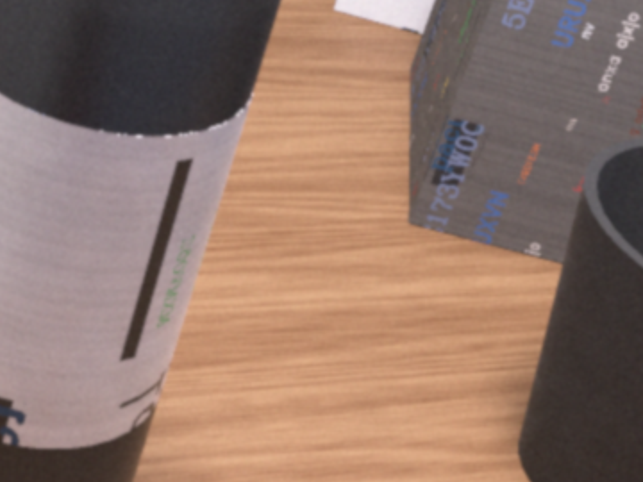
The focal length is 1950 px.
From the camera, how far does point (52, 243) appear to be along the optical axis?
355mm

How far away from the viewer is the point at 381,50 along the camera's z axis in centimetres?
65.2

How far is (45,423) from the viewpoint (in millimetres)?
379

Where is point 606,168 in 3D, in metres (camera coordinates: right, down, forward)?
(0.067, -0.017, 0.468)

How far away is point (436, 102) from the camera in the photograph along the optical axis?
57.4 cm

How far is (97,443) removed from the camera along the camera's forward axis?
1.276ft

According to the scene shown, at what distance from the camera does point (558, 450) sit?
472mm

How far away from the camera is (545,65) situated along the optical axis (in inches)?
21.15

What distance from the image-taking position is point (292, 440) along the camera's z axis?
47.2 centimetres

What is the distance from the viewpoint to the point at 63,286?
1.181 ft
